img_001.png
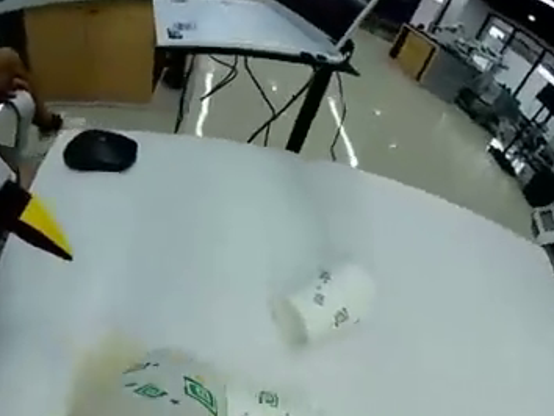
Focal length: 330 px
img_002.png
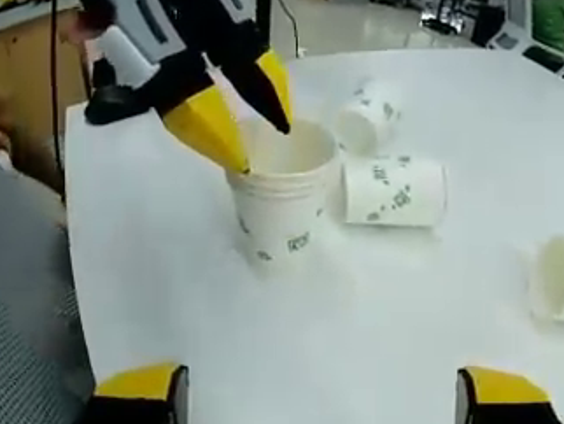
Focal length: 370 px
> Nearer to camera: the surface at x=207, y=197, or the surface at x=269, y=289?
the surface at x=269, y=289
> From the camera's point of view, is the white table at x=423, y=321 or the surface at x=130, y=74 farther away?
the white table at x=423, y=321
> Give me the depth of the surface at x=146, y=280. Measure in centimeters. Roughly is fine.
roughly 27 cm
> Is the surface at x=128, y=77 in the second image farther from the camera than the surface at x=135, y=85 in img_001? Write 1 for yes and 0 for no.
0
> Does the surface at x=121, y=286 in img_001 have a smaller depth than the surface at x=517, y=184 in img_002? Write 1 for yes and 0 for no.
1
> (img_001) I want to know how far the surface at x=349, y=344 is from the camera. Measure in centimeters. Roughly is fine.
roughly 32 cm
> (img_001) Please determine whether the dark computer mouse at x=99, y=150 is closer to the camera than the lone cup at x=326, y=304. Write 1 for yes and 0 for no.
0
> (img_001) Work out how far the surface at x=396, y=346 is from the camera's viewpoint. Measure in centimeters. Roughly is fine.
roughly 34 cm
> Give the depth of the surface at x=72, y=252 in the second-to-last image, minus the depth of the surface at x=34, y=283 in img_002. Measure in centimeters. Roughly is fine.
5 cm
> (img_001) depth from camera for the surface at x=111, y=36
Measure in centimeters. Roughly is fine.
roughly 139 cm
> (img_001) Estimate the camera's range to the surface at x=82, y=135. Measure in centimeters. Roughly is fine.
roughly 38 cm
